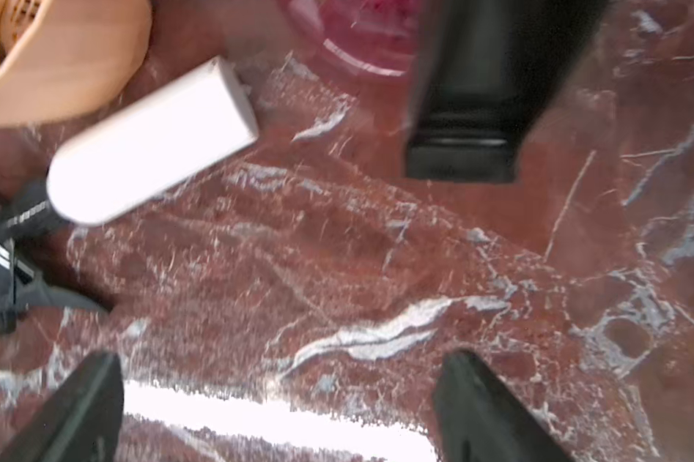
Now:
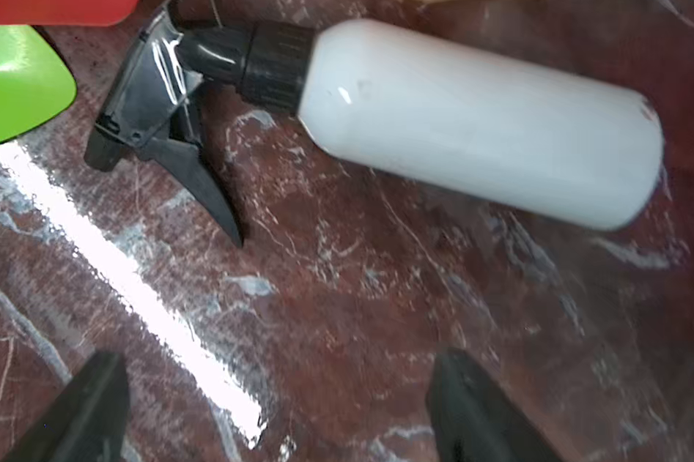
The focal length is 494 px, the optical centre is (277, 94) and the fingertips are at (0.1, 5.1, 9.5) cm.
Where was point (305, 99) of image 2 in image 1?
[59, 209]
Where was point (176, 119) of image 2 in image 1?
[18, 273]
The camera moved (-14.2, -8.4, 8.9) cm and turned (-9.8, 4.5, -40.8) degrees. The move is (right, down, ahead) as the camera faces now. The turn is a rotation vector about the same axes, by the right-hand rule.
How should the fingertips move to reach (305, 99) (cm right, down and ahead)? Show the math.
Same point in image 1: (59, 209)
Lens distortion: small
With the camera's turn undone = (59, 209) rotated by (9.8, -4.5, 40.8) degrees = (19, -58)
Shift in x = 19 - 305 = -286 px
Pixels from centre = 19 - 277 = -258 px
Depth = (focal length · move right - pixels from centre · move ahead) / shift = (494 · (-14.2) - (-258) · 8.9) / (-286) = (-7014.8 - (-2296.2)) / (-286) = -4718.6 / (-286) = 16.5 cm
Right of the camera = (x - centre x) · depth / focal length = (305 - 277) · 16.5 / 494 = 0.9 cm
Down from the camera = (y - centre y) · depth / focal length = (99 - 94) · 16.5 / 494 = 0.2 cm
From the fingertips = (right, down, depth) - fingertips = (0.9, 0.2, 16.5) - (0.1, 5.1, 9.5) = (0.8, -4.9, 7.0) cm
Between the fingers? no
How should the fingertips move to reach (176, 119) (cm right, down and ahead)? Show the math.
Same point in image 1: (18, 273)
Lens distortion: small
With the camera's turn undone = (18, 273) rotated by (9.8, -4.5, 40.8) degrees = (-55, -35)
Shift in x = -55 - 176 = -231 px
Pixels from centre = -55 - 277 = -332 px
Depth = (focal length · move right - pixels from centre · move ahead) / shift = (494 · (-14.2) - (-332) · 8.9) / (-231) = (-7014.8 - (-2954.8)) / (-231) = -4060 / (-231) = 17.6 cm
Right of the camera = (x - centre x) · depth / focal length = (176 - 277) · 17.6 / 494 = -3.6 cm
Down from the camera = (y - centre y) · depth / focal length = (119 - 94) · 17.6 / 494 = 0.9 cm
From the fingertips = (right, down, depth) - fingertips = (-3.6, 0.9, 17.6) - (0.1, 5.1, 9.5) = (-3.7, -4.2, 8.1) cm
Between the fingers? no
